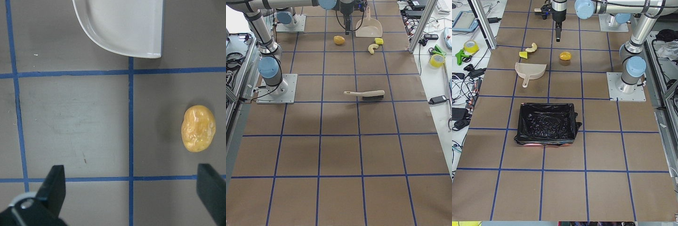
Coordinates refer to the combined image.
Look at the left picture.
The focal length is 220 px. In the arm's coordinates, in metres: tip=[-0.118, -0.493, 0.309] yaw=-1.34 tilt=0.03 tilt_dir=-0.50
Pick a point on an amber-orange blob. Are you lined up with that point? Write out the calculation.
Amber-orange blob: pixel (199, 128)
Spot straight below the gripper: (121, 103)
Offset right in the image ≈ 0.149 m
Offset up in the image ≈ -0.043 m
Image right, in the arm's axes = (cos(yaw), sin(yaw)) = (cos(-1.34), sin(-1.34)) = (0.229, -0.973)
Image up, in the arm's axes = (-sin(yaw), cos(yaw)) = (0.973, 0.229)
Move = offset right × image right + offset up × image up = 0.149 × (0.229, -0.973) + (-0.043) × (0.973, 0.229) = (-0.008, -0.155) m
Goal = tip + move = (-0.118, -0.493) + (-0.008, -0.155) = (-0.126, -0.648) m
Length of the move = √((-0.008)² + (-0.155)²) = 0.155 m
Lined up (within 0.02 m)? 0.155 ≥ 0.02, so no
